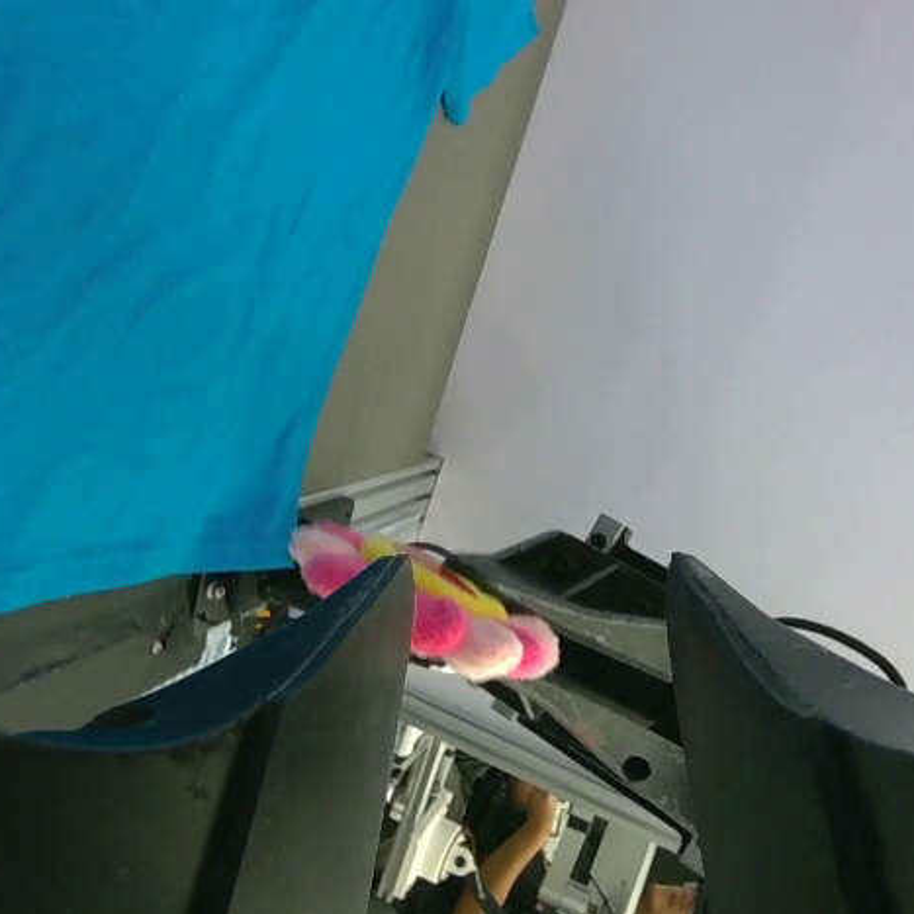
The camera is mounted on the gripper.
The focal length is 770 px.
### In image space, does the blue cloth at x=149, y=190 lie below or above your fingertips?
Above

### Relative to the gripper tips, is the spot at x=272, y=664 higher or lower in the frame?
Lower

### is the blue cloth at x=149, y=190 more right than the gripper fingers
Nope

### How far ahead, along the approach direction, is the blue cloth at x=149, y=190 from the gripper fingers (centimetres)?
24.4

